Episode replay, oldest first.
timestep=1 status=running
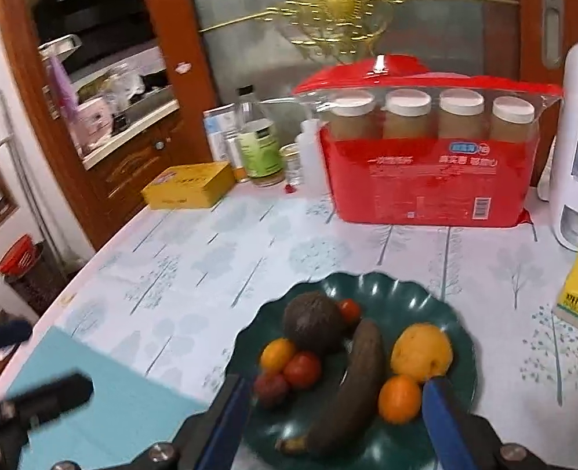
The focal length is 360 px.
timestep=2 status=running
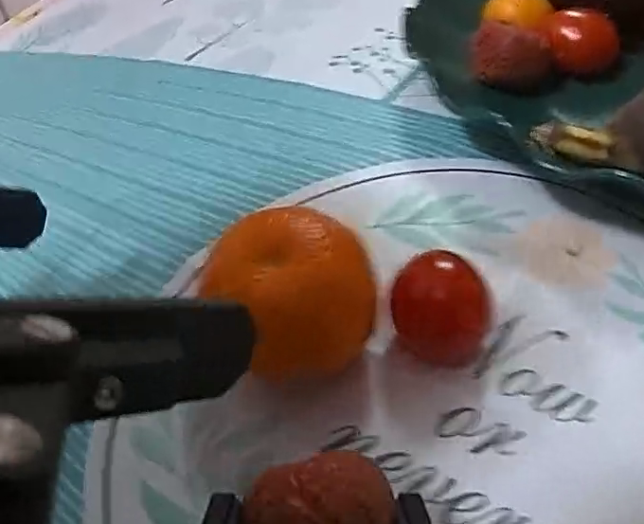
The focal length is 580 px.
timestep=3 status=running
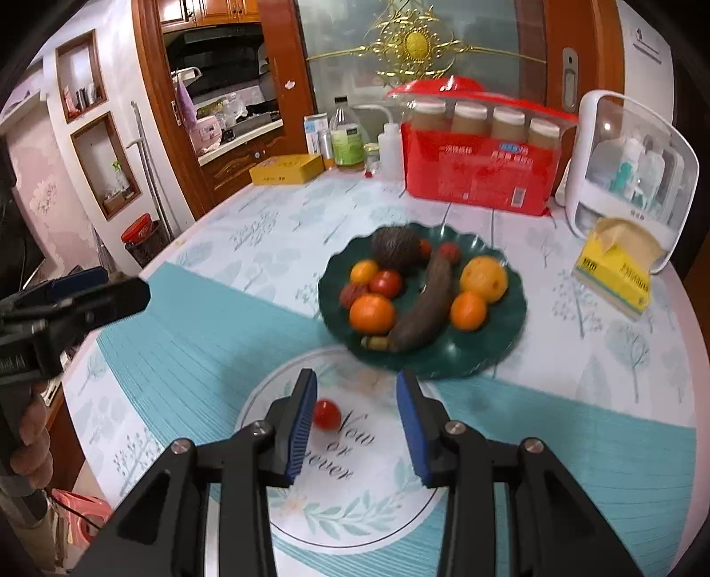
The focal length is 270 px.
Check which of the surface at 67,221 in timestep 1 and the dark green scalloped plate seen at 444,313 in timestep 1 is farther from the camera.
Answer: surface at 67,221 in timestep 1
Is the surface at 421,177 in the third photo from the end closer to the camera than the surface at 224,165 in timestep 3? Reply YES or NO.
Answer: YES
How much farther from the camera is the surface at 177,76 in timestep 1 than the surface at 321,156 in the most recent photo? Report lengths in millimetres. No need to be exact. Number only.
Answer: 104
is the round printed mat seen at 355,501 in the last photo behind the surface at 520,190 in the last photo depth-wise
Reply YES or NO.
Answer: NO
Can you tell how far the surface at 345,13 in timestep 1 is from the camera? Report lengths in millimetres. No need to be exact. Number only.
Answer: 522
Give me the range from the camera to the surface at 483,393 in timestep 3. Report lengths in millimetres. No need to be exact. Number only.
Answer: 226
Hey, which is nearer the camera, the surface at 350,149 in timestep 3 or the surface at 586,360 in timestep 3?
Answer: surface at 586,360 in timestep 3
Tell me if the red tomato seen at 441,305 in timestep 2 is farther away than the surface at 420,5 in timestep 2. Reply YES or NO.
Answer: NO
